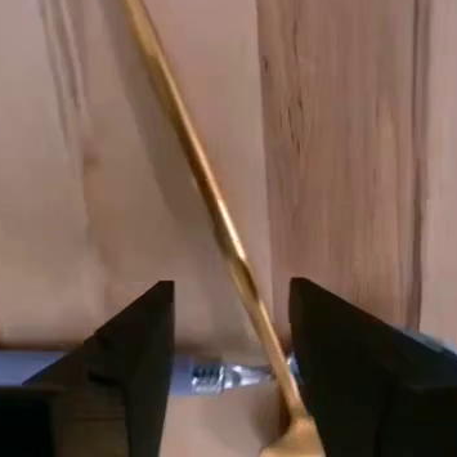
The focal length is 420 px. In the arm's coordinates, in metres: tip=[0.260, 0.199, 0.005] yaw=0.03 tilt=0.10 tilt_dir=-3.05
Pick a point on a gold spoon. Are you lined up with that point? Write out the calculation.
Gold spoon: at (206, 198)
Spot straight below the gripper: (234, 274)
Offset right in the image ≈ -0.008 m
Offset up in the image ≈ 0.023 m
Image right, in the arm's axes = (cos(yaw), sin(yaw)) = (cos(0.03), sin(0.03)) = (1.000, 0.030)
Image up, in the arm's axes = (-sin(yaw), cos(yaw)) = (-0.030, 1.000)
Move = offset right × image right + offset up × image up = -0.008 × (1.000, 0.030) + 0.023 × (-0.030, 1.000) = (-0.009, 0.023) m
Goal = tip + move = (0.260, 0.199) + (-0.009, 0.023) = (0.251, 0.222) m
Distance to move = √((-0.009)² + 0.023²) = 0.025 m
Lined up (within 0.02 m)? 0.025 ≥ 0.02, so no
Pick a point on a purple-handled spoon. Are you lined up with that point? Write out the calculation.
Purple-handled spoon: at (7, 371)
Spot straight below the gripper: (234, 274)
Offset right in the image ≈ -0.070 m
Offset up in the image ≈ -0.033 m
Image right, in the arm's axes = (cos(yaw), sin(yaw)) = (cos(0.03), sin(0.03)) = (1.000, 0.030)
Image up, in the arm's axes = (-sin(yaw), cos(yaw)) = (-0.030, 1.000)
Move = offset right × image right + offset up × image up = -0.070 × (1.000, 0.030) + (-0.033) × (-0.030, 1.000) = (-0.069, -0.035) m
Goal = tip + move = (0.260, 0.199) + (-0.069, -0.035) = (0.191, 0.164) m
Distance to move = √((-0.069)² + (-0.035)²) = 0.077 m
Lined up (within 0.02 m)? 0.077 ≥ 0.02, so no
